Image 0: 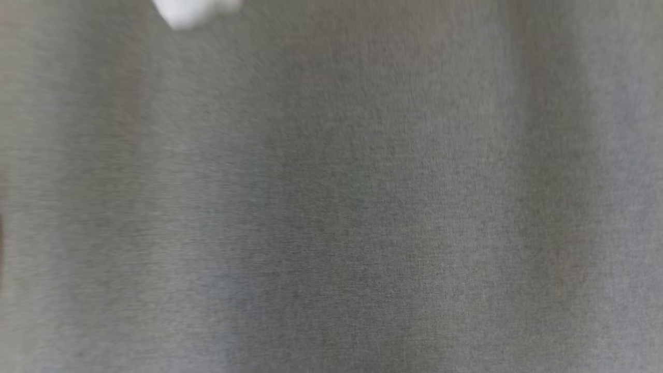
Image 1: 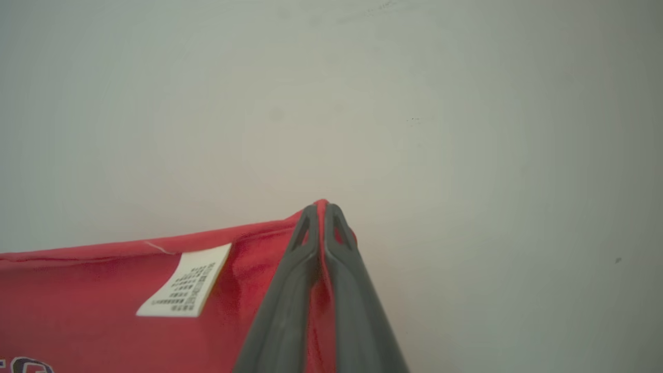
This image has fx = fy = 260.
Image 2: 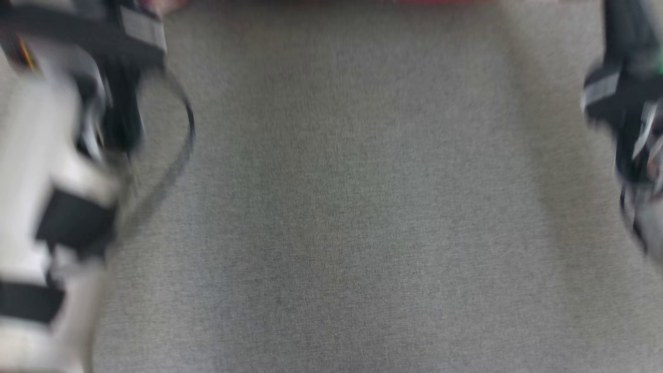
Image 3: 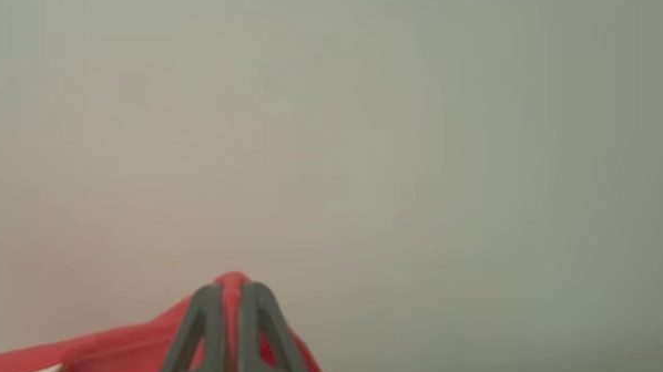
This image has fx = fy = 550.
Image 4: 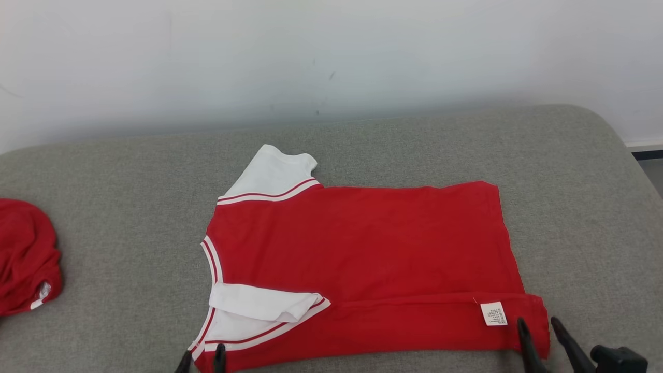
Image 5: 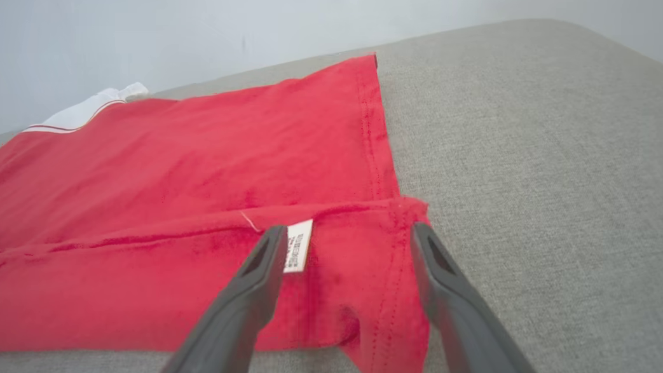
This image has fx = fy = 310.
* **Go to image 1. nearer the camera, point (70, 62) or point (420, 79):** Point (420, 79)
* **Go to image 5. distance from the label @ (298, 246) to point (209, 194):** 10 cm
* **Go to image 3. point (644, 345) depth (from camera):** 40 cm
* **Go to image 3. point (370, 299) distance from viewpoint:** 41 cm
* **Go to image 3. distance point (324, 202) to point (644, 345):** 25 cm
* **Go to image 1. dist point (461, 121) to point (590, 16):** 15 cm
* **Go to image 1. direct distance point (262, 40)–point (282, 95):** 6 cm
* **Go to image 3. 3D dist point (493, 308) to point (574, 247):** 7 cm
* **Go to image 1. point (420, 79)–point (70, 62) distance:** 40 cm
